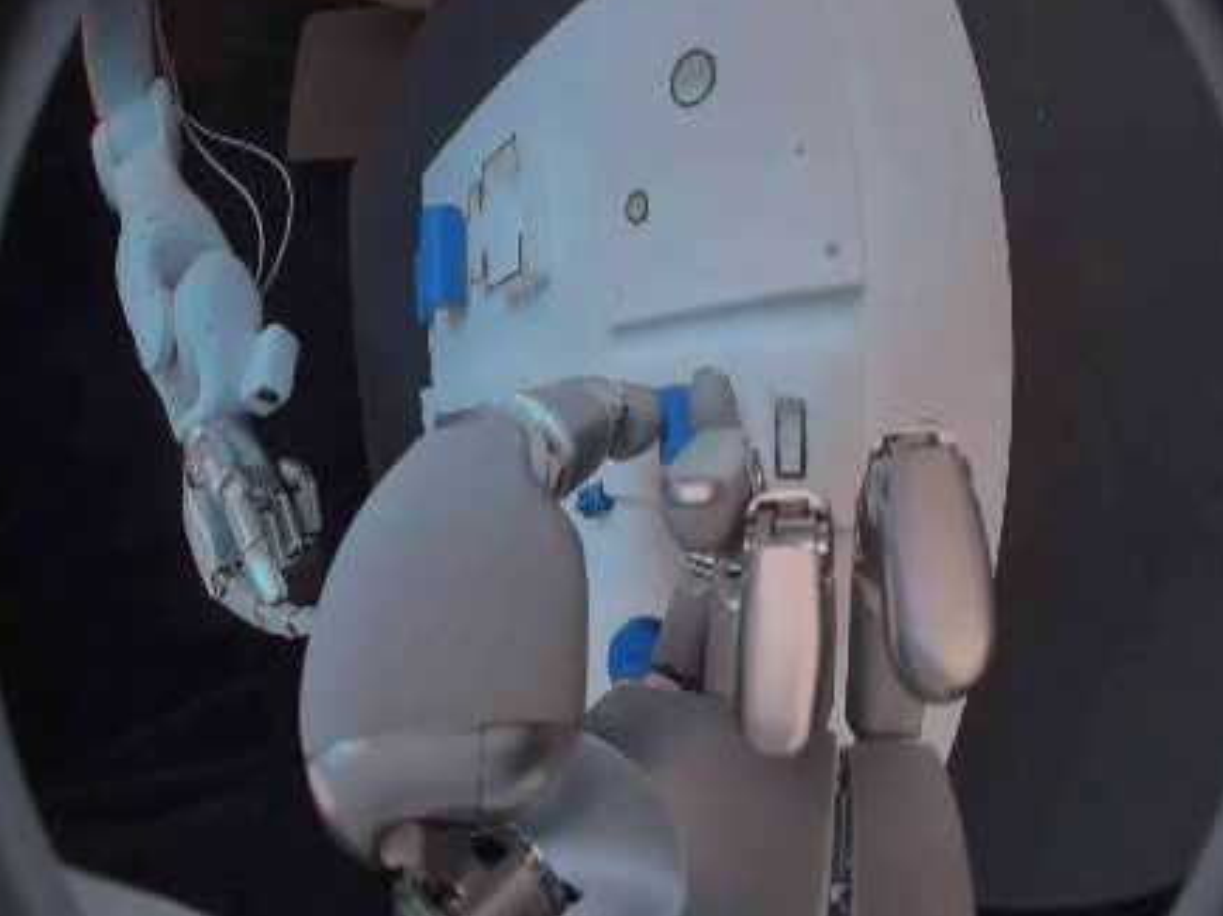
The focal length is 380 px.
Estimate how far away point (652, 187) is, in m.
0.15
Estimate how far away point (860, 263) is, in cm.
10.6
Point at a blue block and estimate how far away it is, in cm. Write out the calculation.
Position in the image: (443, 238)
Opposite edges: (441, 207), (441, 308)
Span in pixels = 308 − 207 = 101 px
Actual span ≈ 6.1 cm
Depth = focal length × actual span ÷ span in pixels = 380 × 6.1 ÷ 101 = 23.0 cm
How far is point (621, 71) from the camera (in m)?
0.15
